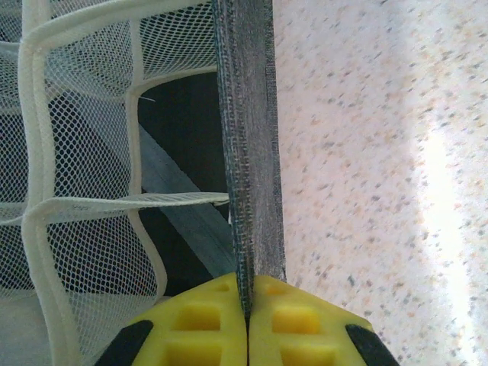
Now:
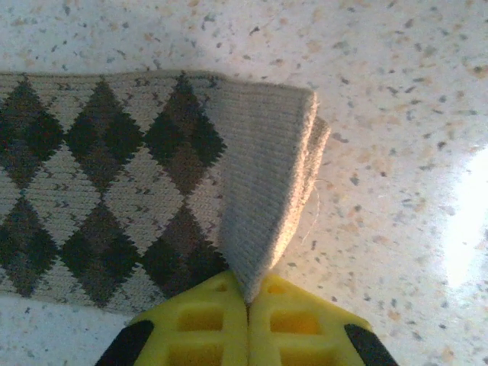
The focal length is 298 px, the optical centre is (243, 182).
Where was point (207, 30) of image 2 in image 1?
out of view
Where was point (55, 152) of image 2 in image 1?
out of view
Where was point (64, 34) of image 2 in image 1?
out of view
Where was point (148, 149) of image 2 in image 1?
out of view
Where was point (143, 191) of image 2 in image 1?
out of view
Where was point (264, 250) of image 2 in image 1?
moved
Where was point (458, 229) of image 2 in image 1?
out of view
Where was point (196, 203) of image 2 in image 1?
out of view
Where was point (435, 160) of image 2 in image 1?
out of view
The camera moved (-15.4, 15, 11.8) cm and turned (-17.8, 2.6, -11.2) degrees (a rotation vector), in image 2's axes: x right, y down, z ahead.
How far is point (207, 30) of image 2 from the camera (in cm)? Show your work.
Match in image 1: out of view, so can't triangulate
Depth ≈ 9.5 cm
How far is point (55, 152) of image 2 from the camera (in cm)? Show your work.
Match in image 1: out of view, so can't triangulate
Depth ≈ 10.4 cm
